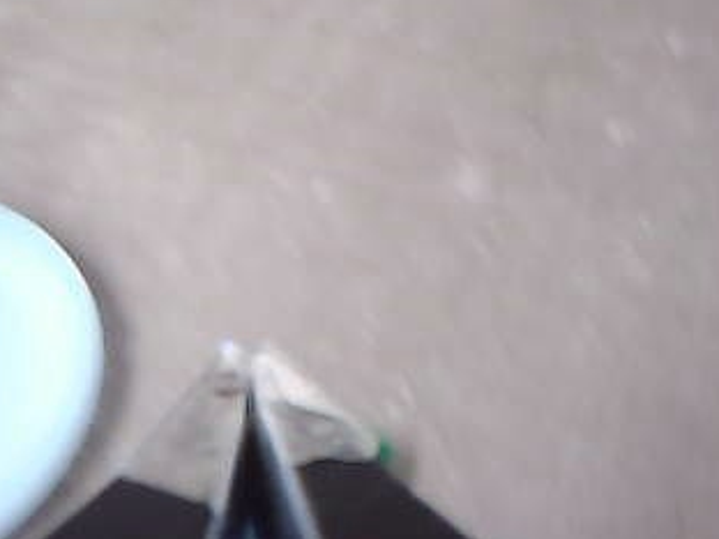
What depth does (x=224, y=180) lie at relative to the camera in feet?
1.717

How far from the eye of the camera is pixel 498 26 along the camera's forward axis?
600 mm

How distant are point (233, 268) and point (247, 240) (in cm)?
1.7

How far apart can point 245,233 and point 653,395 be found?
0.642ft

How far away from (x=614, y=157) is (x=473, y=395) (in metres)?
0.161

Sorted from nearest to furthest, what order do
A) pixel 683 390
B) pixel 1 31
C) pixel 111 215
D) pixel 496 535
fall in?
pixel 496 535, pixel 683 390, pixel 111 215, pixel 1 31

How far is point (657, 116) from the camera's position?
1.842 ft

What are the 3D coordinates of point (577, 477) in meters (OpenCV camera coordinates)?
(0.086, 0.083, 0.437)

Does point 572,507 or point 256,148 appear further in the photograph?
point 256,148

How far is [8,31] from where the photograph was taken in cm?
58.6

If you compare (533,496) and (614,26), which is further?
(614,26)

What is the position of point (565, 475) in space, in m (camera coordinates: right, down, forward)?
(0.082, 0.082, 0.437)

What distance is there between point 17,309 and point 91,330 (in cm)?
4.1

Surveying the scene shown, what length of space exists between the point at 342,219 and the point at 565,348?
0.120m

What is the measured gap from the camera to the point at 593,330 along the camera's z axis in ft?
1.573

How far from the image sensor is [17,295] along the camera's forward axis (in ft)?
1.511

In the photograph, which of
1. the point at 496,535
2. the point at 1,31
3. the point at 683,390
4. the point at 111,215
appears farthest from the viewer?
the point at 1,31

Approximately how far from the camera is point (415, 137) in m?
0.546

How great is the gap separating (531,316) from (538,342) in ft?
0.043

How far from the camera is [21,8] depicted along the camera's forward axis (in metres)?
0.598

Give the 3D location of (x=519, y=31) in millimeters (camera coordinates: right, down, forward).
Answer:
(92, -137, 600)

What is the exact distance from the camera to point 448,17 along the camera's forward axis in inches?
23.81

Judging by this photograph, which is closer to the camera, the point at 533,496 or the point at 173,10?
the point at 533,496
